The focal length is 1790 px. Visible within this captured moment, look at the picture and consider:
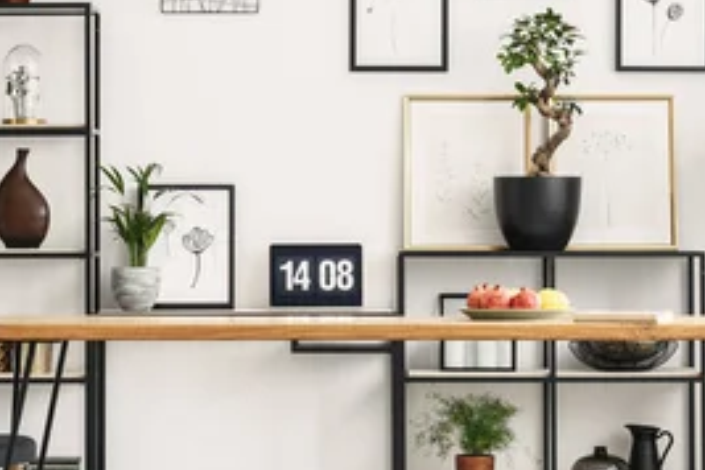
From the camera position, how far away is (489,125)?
644cm

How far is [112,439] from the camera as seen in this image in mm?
6468

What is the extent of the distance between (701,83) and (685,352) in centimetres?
98

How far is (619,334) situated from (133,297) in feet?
7.54

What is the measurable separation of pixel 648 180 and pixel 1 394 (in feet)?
8.15

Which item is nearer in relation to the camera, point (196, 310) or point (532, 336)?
point (532, 336)

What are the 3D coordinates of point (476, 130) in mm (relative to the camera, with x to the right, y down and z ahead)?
(447, -376, 6442)

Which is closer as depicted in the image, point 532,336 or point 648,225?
point 532,336

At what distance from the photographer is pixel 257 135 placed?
6478 millimetres

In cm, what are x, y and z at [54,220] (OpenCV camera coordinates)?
(-108, -5, 649)

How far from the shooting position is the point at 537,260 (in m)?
6.46

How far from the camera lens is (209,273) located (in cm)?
646

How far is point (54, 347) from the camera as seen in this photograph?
640 cm

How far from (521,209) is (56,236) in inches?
66.4

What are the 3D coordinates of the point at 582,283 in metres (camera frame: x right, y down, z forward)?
(0.83, 0.18, 6.48)

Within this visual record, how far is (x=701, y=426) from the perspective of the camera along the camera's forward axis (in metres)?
6.35

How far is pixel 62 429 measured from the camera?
649cm

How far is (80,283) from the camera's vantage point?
21.3ft

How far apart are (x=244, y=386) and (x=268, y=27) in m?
1.30

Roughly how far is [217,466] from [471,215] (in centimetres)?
128

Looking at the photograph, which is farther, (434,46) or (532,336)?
(434,46)
